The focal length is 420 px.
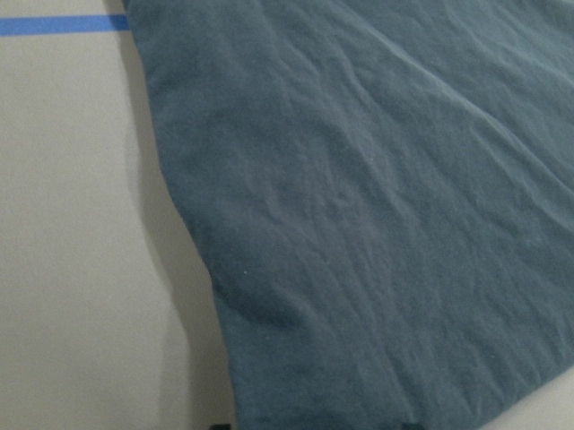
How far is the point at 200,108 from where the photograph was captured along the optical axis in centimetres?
18.4

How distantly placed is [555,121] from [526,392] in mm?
185

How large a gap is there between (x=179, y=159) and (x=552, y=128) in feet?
0.817

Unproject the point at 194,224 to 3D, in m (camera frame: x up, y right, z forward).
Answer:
(-0.003, -0.038, 0.168)

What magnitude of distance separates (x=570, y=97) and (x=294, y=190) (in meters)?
0.245

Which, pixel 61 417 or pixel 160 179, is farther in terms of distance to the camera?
pixel 160 179

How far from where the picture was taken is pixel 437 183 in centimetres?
22.8

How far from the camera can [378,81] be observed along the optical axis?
0.239m

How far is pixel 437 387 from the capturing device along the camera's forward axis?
0.183m

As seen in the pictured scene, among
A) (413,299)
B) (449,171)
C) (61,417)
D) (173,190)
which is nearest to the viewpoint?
(61,417)

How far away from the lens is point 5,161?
6.38 inches

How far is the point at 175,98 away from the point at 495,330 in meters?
0.189

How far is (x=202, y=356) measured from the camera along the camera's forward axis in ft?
0.524

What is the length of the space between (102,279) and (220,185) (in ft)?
0.190

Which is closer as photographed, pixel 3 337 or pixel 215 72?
pixel 3 337

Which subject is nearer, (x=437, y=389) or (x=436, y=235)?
(x=437, y=389)

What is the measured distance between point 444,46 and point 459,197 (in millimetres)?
110

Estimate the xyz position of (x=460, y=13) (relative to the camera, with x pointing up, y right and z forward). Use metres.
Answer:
(0.143, 0.121, 0.291)

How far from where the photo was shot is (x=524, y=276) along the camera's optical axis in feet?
0.738

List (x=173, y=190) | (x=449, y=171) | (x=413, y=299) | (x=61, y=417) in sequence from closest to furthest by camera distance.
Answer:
(x=61, y=417) < (x=173, y=190) < (x=413, y=299) < (x=449, y=171)

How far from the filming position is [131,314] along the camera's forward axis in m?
0.157

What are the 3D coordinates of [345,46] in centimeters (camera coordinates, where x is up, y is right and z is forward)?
(9.7, 3.3, 23.6)

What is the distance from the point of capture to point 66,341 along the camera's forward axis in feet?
0.482
